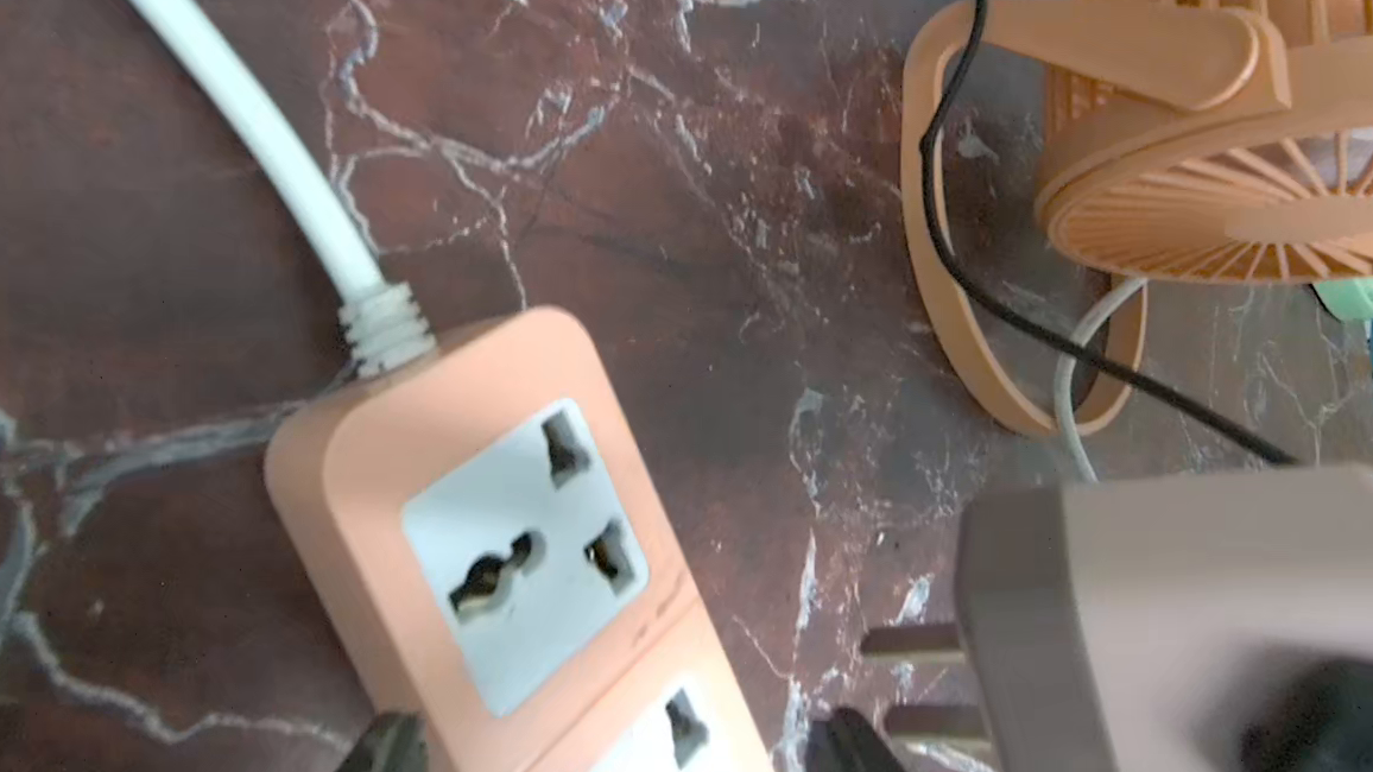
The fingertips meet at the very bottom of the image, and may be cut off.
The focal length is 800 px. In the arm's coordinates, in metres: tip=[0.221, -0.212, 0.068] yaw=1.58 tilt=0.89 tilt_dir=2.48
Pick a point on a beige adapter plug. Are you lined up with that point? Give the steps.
Beige adapter plug: pixel (1202, 664)
Spot straight below the gripper: (499, 690)
Offset right in the image ~ 0.038 m
Offset up in the image ~ 0.012 m
Image right, in the arm's axes = (cos(yaw), sin(yaw)) = (cos(1.58), sin(1.58)) = (-0.009, 1.000)
Image up, in the arm's axes = (-sin(yaw), cos(yaw)) = (-1.000, -0.009)
Move = offset right * image right + offset up * image up = 0.038 * (-0.009, 1.000) + 0.012 * (-1.000, -0.009) = (-0.012, 0.038) m
New position = tip + move = (0.221, -0.212) + (-0.012, 0.038) = (0.209, -0.174) m
Distance to move = sqrt((-0.012)**2 + 0.038**2) = 0.040 m
Lined up (within 0.02 m)? 0.040 >= 0.02, so no
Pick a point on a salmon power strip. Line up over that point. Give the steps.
Salmon power strip: pixel (364, 447)
Spot straight below the gripper: (499, 690)
Offset right in the image ~ -0.022 m
Offset up in the image ~ 0.033 m
Image right, in the arm's axes = (cos(yaw), sin(yaw)) = (cos(1.58), sin(1.58)) = (-0.009, 1.000)
Image up, in the arm's axes = (-sin(yaw), cos(yaw)) = (-1.000, -0.009)
Move = offset right * image right + offset up * image up = -0.022 * (-0.009, 1.000) + 0.033 * (-1.000, -0.009) = (-0.033, -0.022) m
New position = tip + move = (0.221, -0.212) + (-0.033, -0.022) = (0.188, -0.234) m
Distance to move = sqrt((-0.033)**2 + (-0.022)**2) = 0.040 m
Lined up to begin with (within 0.02 m)? 0.040 >= 0.02, so no
